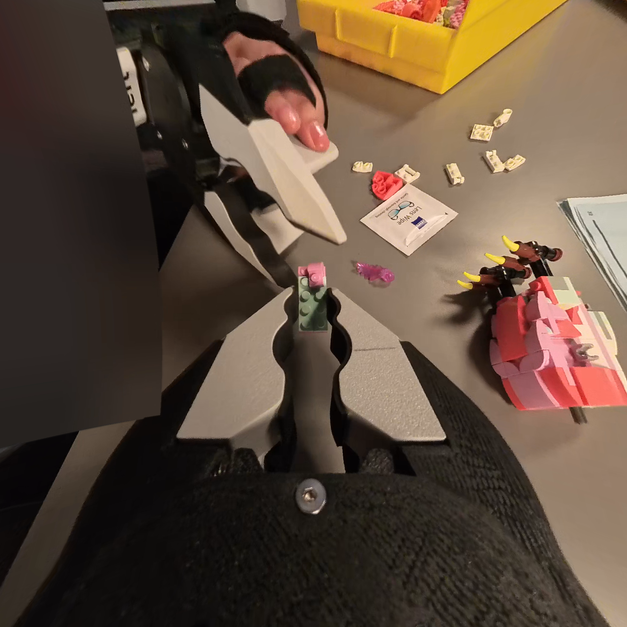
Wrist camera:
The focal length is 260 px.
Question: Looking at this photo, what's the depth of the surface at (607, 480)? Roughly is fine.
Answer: About 127 mm

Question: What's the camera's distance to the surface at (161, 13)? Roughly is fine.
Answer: About 144 mm

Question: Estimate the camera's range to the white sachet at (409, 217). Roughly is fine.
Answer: About 205 mm

